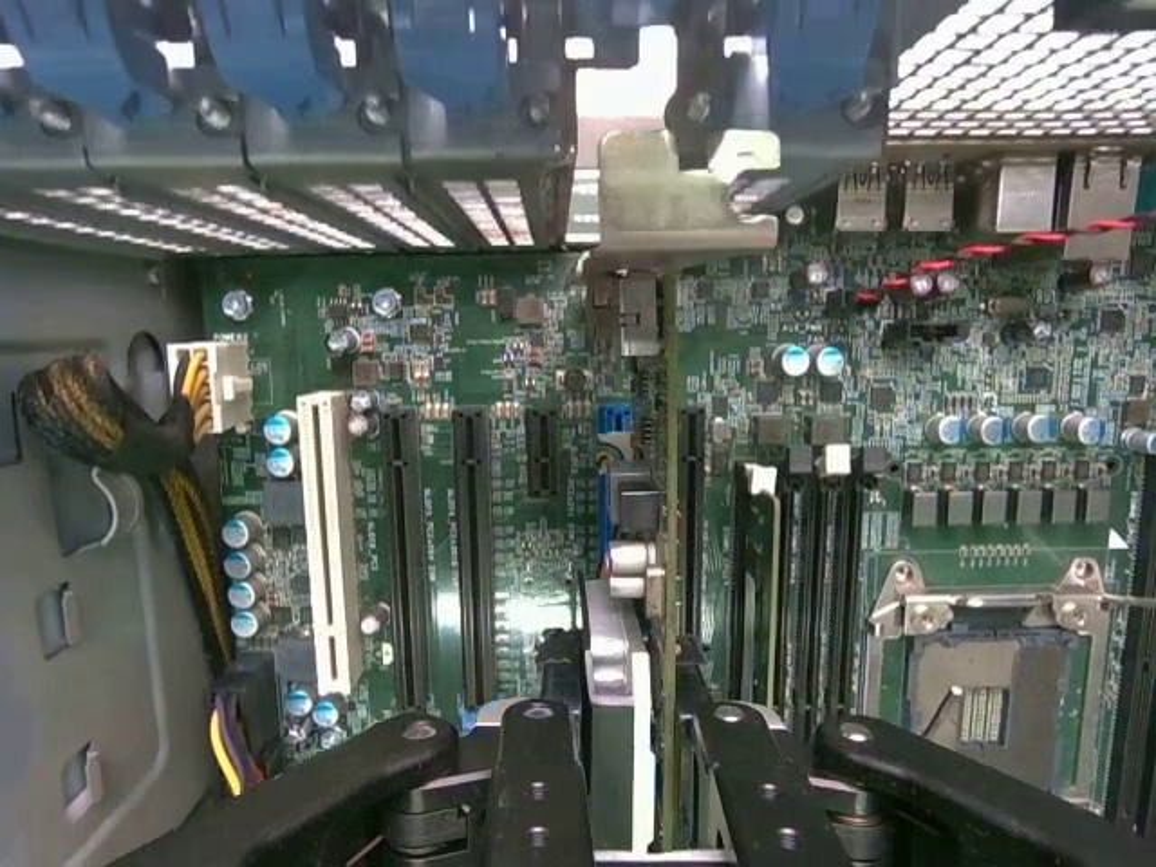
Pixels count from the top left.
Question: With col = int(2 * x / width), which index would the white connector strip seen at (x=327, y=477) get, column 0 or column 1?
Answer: column 0

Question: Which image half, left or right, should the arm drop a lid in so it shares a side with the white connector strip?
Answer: left

